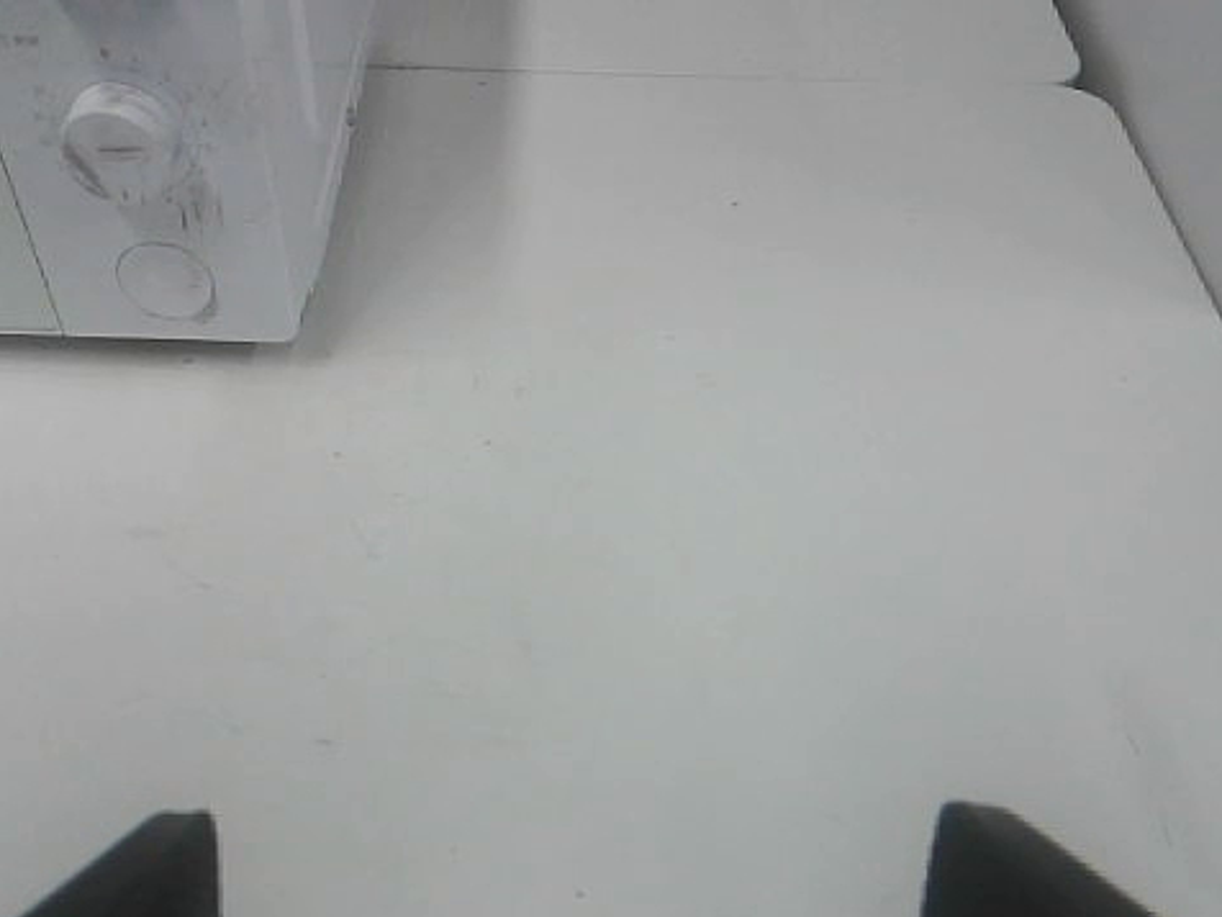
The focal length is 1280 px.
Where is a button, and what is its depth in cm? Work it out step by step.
Pixel: (165, 281)
Edges: (119, 281), (211, 281)
Size in the image = 211 − 119 = 92 px
Real size ≈ 3.6 cm
Depth = focal length × real size / size in the image = 1280 × 3.6 / 92 = 50.1 cm
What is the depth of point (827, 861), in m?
0.390
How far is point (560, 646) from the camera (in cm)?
44.1
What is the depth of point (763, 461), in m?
0.503
